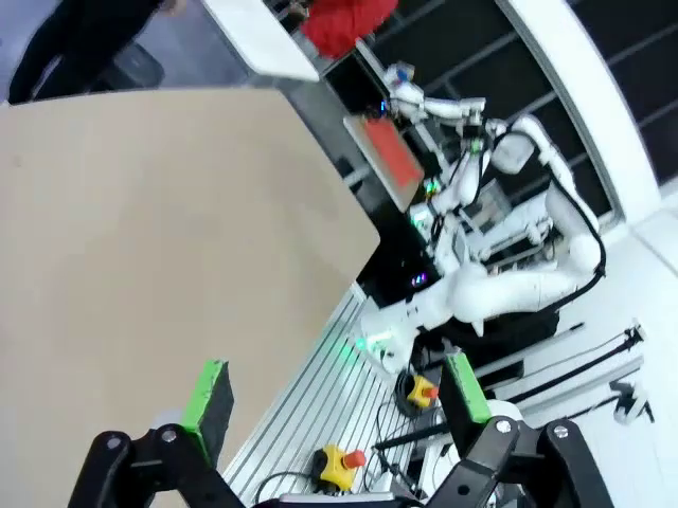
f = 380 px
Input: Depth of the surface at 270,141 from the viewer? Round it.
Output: 95 centimeters or so.
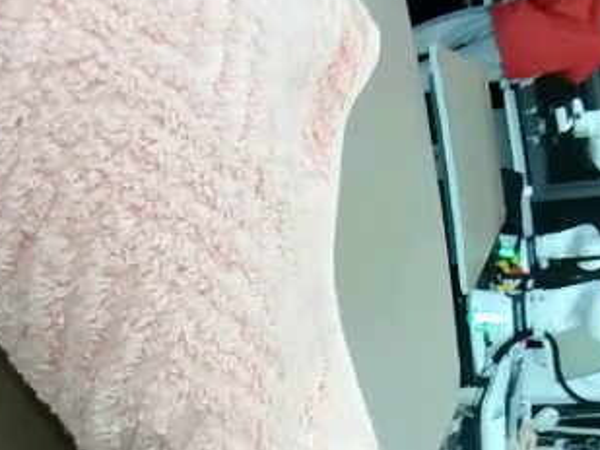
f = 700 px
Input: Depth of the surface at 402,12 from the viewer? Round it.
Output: 78 centimeters or so.
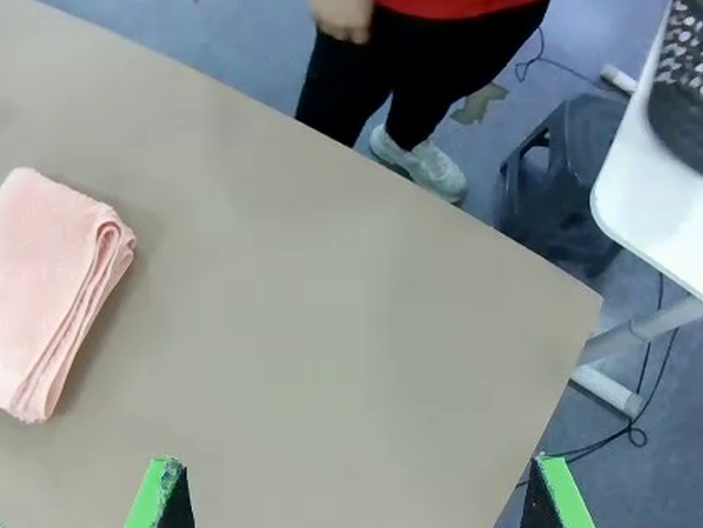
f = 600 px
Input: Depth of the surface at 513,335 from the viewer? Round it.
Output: 67 centimeters or so.
